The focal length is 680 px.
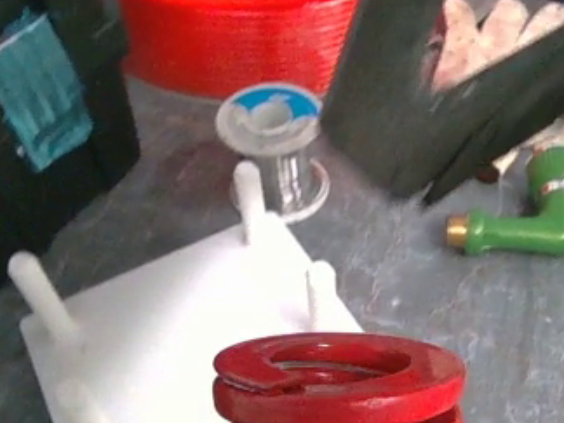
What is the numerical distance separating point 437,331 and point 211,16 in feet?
0.85

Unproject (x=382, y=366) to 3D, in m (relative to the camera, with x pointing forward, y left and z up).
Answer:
(0.103, -0.016, -0.024)

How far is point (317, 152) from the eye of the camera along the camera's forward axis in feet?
1.62

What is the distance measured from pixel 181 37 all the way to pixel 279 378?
439mm

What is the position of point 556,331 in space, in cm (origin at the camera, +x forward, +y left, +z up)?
(36.6, -15.5, -6.7)

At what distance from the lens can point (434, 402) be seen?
7.9 centimetres

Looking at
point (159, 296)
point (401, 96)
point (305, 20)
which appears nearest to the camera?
point (401, 96)

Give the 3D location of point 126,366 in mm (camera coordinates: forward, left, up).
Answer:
(366, 83, -83)

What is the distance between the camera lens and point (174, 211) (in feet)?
1.53

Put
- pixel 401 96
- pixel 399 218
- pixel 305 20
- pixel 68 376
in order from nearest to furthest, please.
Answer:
pixel 401 96, pixel 68 376, pixel 399 218, pixel 305 20

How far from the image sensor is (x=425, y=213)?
44.0 cm

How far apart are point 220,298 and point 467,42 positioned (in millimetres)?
307

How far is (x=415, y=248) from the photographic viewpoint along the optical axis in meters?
0.42

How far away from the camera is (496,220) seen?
39.9 cm

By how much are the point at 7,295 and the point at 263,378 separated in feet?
1.26

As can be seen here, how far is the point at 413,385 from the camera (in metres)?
0.08

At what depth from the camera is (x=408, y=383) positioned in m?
0.08

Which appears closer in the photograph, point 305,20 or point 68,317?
point 68,317

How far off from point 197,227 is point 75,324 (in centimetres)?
10.4

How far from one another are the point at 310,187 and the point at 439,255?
0.10 meters

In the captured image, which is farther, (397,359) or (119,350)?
(119,350)

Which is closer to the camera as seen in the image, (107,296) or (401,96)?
(401,96)

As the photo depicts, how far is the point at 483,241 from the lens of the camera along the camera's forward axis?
0.40m
